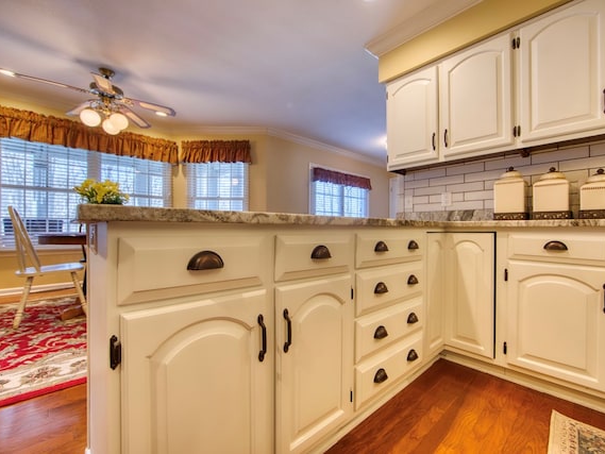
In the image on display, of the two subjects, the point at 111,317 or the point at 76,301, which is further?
the point at 76,301

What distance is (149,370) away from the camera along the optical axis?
0.65m

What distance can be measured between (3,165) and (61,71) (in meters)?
1.35

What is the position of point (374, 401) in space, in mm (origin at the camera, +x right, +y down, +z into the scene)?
(334, 800, 1265)

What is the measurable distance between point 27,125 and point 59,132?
0.28m

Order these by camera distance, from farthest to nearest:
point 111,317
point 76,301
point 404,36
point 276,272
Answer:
1. point 76,301
2. point 404,36
3. point 276,272
4. point 111,317

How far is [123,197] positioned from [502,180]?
108 inches

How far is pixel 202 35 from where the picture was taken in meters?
2.38

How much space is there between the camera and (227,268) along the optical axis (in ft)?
2.50

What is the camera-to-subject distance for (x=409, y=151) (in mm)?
2095

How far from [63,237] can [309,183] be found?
3.60m

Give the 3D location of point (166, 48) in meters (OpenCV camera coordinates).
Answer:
(-1.22, -1.61, 2.55)

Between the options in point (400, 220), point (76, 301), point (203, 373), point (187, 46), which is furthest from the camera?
point (76, 301)

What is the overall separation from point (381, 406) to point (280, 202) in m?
3.77

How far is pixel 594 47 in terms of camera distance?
4.48 ft

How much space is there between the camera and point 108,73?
2.94 meters

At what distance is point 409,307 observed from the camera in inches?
56.1

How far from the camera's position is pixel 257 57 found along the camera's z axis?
8.82 ft

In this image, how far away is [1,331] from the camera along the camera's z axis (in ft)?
7.40

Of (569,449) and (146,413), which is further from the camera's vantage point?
(569,449)

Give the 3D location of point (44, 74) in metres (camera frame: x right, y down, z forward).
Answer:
(-2.75, -1.62, 3.05)

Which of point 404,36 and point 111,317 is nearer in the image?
point 111,317

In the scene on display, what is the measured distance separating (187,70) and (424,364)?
11.0ft
